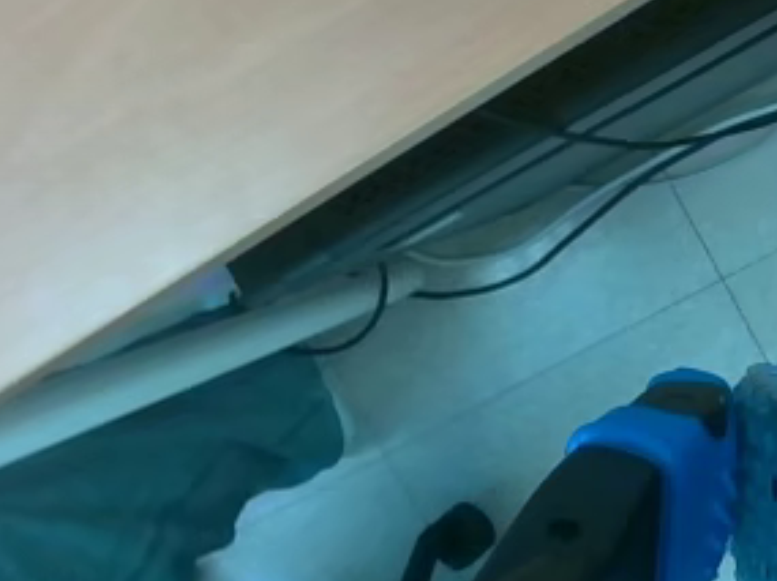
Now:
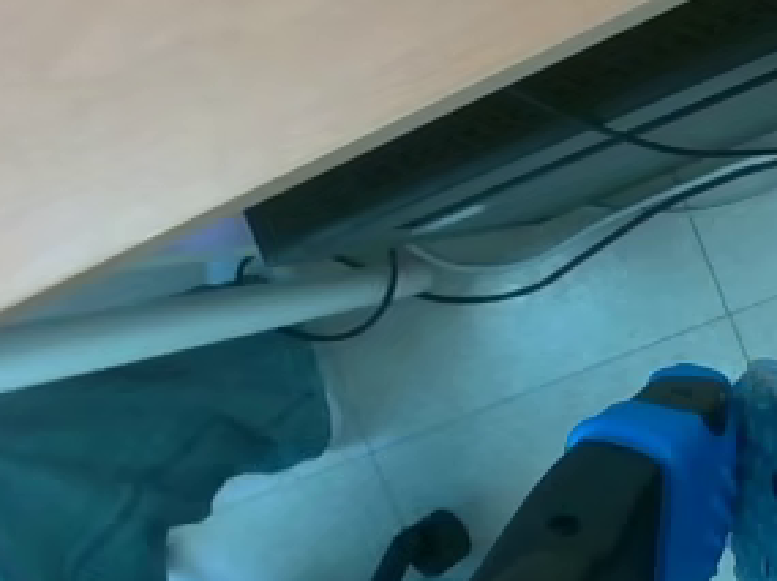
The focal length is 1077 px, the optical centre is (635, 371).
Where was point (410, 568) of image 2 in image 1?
[438, 564]
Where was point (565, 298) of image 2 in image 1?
[558, 280]
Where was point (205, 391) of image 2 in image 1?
[214, 419]
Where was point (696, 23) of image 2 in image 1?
[644, 19]
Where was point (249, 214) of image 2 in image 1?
[229, 266]
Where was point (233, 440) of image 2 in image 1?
[246, 463]
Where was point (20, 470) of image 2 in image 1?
[42, 524]
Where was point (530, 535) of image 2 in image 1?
on the gripper
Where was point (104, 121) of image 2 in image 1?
[67, 201]
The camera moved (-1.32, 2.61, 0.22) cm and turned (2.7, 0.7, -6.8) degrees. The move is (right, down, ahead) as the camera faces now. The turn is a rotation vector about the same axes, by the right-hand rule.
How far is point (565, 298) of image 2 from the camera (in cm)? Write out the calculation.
Same point in image 1: (558, 280)
Lens distortion: small
With the camera's turn undone = (558, 280) rotated by (-2.7, -0.7, 6.8) degrees = (553, 322)
Parallax in y = 322 - 298 = 24 px
Pixels from centre = 322 - 371 = -49 px
Depth = (focal length * move down - pixels from centre * move ahead) / parallax = (1077 * 2.61 - (-49) * 0.22) / 24 = (2810.97 - (-10.78)) / 24 = 2821.75 / 24 = 117.6 cm
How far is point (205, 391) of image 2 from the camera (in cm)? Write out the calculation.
Same point in image 1: (214, 419)
Lens distortion: small
With the camera's turn undone = (214, 419) rotated by (-2.7, -0.7, 6.8) degrees = (192, 419)
Parallax in y = 419 - 391 = 28 px
Pixels from centre = 419 - 371 = 48 px
Depth = (focal length * move down - pixels from centre * move ahead) / parallax = (1077 * 2.61 - 48 * 0.22) / 28 = (2810.97 - 10.56) / 28 = 2800.41 / 28 = 100.0 cm
